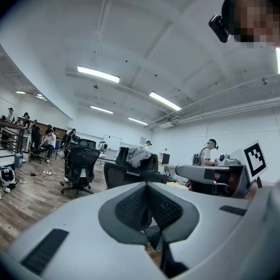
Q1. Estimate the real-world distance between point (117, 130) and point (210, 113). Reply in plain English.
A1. Point (117, 130) and point (210, 113) sit about 513 cm from each other.

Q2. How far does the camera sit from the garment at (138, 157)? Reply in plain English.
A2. Measured from the camera, the garment at (138, 157) is 47 cm away.

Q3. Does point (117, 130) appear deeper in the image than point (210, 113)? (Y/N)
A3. Y

